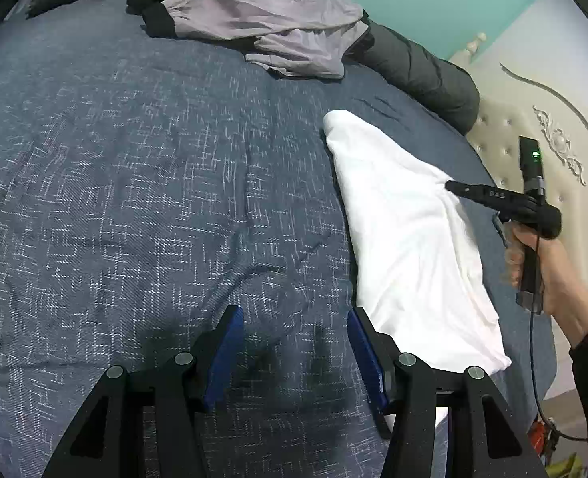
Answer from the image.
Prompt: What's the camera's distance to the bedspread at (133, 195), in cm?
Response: It's 13.1 centimeters away.

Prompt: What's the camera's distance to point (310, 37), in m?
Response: The depth is 0.348 meters.

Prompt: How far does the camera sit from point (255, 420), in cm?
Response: It's roughly 11.0 centimeters from the lens.

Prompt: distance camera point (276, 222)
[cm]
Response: 17.8 centimeters.

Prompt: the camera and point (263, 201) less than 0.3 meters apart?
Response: yes

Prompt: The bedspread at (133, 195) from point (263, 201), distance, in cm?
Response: Straight line: 9.3 centimeters.

